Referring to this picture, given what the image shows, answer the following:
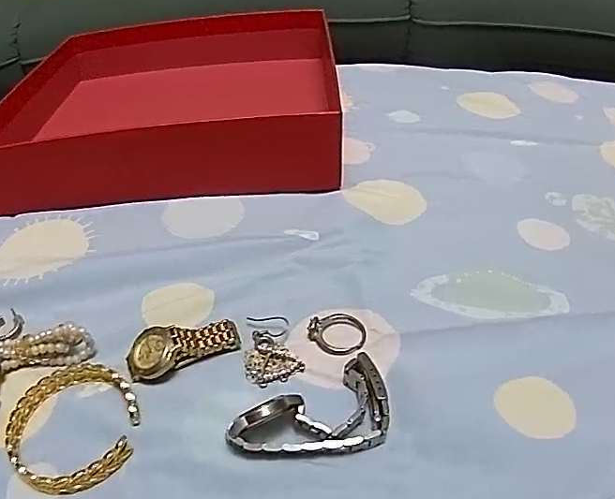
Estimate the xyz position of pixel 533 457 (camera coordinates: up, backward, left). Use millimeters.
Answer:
(-74, -191, -84)

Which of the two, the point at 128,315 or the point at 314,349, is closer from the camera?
the point at 314,349

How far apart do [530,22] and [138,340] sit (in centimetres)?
95.9

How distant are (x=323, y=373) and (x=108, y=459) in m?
0.091

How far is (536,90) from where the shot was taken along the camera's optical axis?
0.463m

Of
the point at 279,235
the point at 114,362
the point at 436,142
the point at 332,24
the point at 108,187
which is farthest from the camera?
the point at 332,24

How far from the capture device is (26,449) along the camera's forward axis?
200 mm

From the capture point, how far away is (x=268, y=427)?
208 mm

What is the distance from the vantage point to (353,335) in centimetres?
24.4

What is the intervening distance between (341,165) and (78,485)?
21.7cm

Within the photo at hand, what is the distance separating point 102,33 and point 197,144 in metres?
0.268

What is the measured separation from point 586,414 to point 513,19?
91.2 centimetres

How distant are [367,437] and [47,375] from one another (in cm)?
13.7

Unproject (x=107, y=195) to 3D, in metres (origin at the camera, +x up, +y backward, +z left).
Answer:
(0.035, -0.332, 0.119)

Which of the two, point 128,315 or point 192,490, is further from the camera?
point 128,315

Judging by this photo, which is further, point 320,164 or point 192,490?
point 320,164

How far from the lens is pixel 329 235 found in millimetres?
300

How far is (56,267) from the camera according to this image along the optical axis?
0.952ft

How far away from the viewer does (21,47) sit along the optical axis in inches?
36.78

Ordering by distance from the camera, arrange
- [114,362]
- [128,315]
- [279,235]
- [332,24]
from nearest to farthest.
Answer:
[114,362] < [128,315] < [279,235] < [332,24]

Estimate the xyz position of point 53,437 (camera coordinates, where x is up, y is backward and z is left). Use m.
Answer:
(-0.072, -0.205, 0.101)

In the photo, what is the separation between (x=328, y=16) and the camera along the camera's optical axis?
93.8cm

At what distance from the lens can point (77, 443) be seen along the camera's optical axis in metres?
0.203
